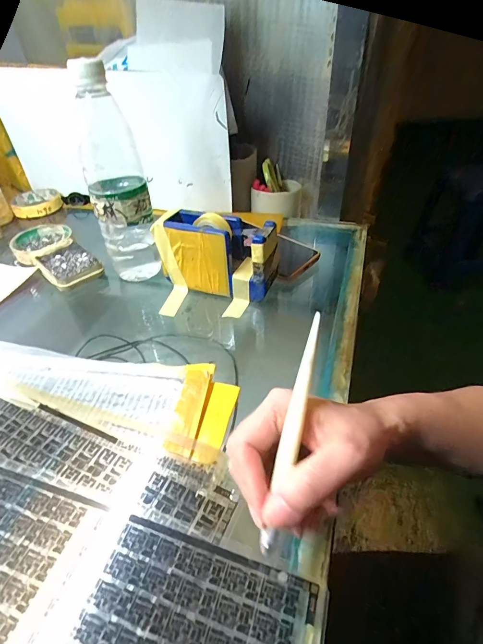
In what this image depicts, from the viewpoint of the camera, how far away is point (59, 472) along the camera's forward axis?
0.257 meters

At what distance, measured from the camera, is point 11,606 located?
19.8 centimetres

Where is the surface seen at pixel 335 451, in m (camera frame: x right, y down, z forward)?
(0.050, 0.069, 0.190)

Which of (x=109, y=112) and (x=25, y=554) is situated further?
(x=109, y=112)

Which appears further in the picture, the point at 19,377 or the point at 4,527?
the point at 19,377

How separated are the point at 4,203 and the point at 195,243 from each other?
44.3cm

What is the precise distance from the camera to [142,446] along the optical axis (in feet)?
0.884

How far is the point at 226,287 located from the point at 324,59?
36.0 centimetres

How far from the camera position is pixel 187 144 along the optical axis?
543 mm

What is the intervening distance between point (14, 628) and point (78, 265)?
1.277 ft

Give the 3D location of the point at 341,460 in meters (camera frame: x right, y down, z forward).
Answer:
(0.052, 0.072, 0.186)

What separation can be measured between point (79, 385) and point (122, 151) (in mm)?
258

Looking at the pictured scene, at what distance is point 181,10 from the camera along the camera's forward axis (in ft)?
1.696

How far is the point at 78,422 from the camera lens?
11.41 inches

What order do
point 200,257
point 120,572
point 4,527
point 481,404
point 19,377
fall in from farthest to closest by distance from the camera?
point 200,257
point 19,377
point 481,404
point 4,527
point 120,572

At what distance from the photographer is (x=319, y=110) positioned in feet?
1.751

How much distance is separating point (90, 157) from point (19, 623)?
1.233 ft

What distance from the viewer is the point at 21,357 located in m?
0.356

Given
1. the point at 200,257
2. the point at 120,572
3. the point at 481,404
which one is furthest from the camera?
the point at 200,257

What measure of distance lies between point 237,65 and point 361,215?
14.19 inches

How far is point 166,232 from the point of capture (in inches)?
15.68

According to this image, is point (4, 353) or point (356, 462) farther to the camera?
point (4, 353)

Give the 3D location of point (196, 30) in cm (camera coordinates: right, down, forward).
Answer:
(-6.5, -41.6, 51.0)
